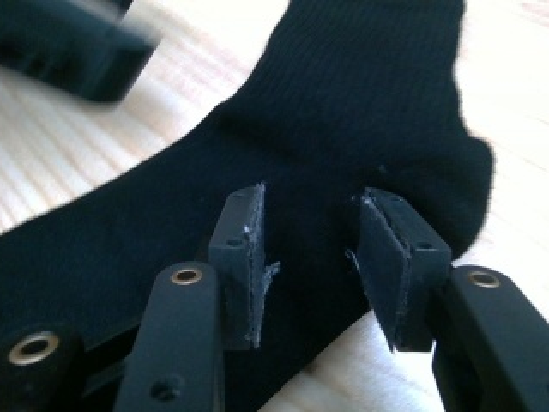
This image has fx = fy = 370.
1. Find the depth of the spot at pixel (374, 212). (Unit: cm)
8.5 cm
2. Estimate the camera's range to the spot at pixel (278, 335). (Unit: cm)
9.2 cm
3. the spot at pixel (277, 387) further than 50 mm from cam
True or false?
true
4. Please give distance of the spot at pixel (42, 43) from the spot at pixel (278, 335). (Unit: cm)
8.6 cm
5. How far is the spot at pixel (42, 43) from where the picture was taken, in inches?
3.2 in
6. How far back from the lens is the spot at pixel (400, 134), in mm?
116 mm
